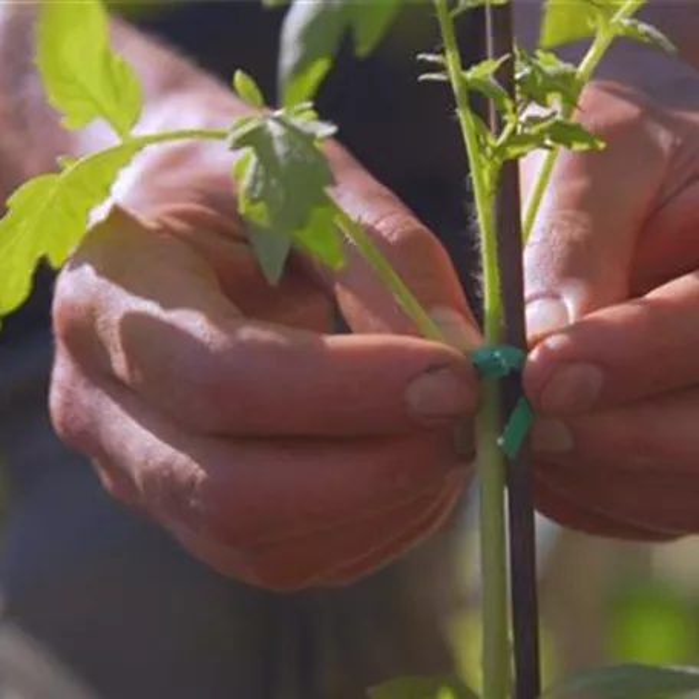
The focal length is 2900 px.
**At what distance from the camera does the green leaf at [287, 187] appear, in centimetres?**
Around 52.0 cm.

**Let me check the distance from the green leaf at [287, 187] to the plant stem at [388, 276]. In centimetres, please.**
Just about 4.3 cm.

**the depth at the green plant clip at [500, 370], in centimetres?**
56.7 cm.

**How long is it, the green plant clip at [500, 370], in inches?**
Looks like 0.8 in.

